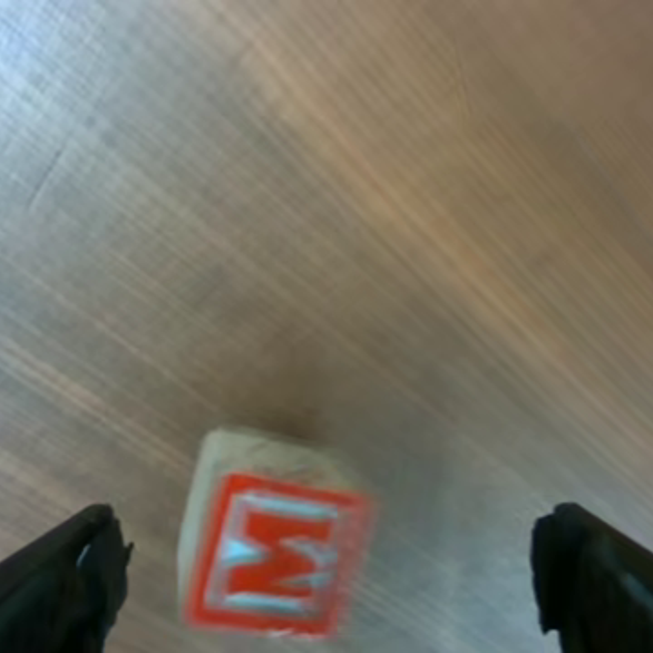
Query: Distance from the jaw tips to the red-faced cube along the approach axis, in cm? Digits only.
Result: 1.3
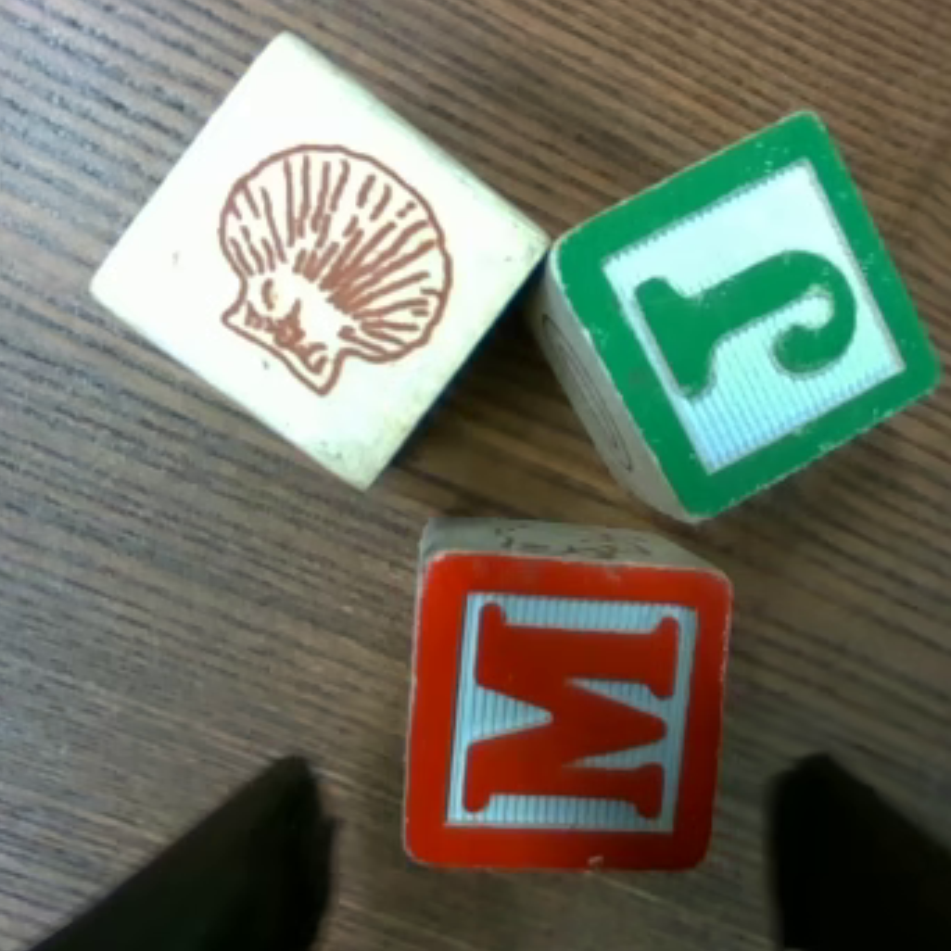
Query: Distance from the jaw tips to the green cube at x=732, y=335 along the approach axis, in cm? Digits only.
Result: 1.2
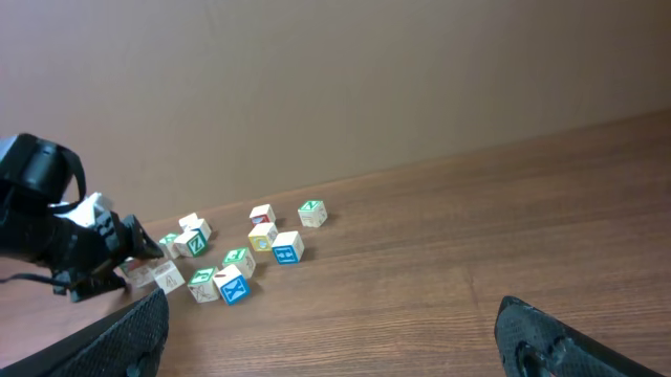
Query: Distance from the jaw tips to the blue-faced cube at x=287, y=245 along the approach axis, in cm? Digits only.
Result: 29.5
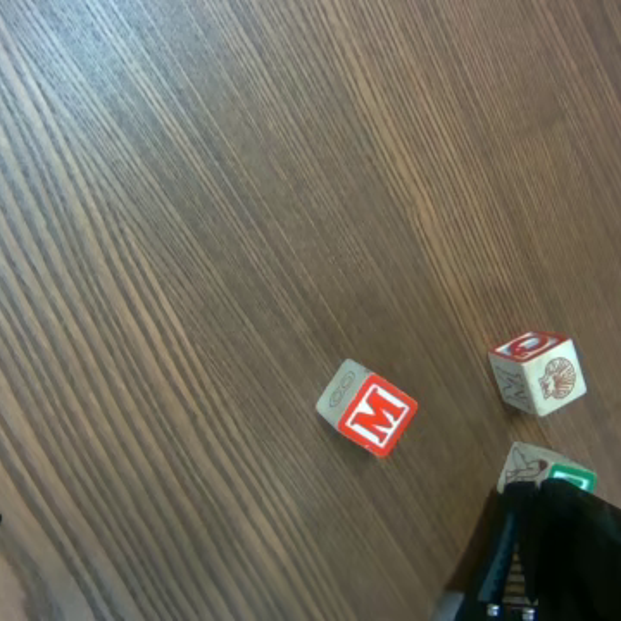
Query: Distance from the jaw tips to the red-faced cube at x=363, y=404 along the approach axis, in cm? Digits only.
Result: 13.6
